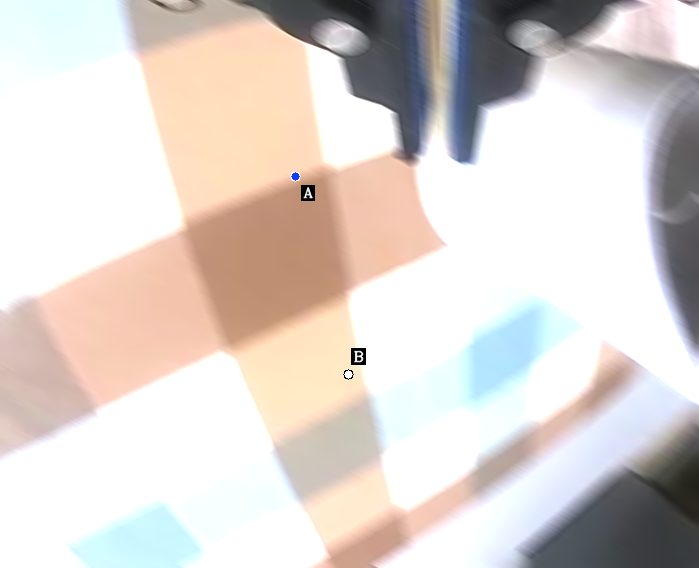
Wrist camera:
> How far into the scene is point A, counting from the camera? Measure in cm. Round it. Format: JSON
{"answer_cm": 21}
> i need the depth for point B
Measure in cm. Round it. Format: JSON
{"answer_cm": 27}
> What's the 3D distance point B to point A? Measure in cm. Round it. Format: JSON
{"answer_cm": 11}
